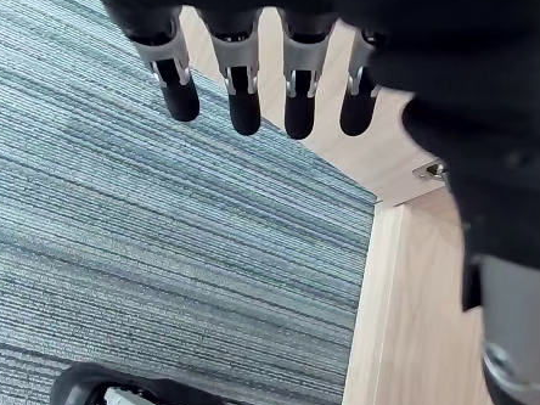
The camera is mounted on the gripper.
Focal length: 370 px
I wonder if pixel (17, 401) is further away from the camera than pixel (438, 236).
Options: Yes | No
No
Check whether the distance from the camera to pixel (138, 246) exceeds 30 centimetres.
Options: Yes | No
Yes
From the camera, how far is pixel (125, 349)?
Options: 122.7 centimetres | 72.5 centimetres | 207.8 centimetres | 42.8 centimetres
42.8 centimetres
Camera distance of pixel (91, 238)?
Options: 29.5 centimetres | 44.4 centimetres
44.4 centimetres
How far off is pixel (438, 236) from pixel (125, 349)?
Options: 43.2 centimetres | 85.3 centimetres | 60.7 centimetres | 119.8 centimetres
43.2 centimetres
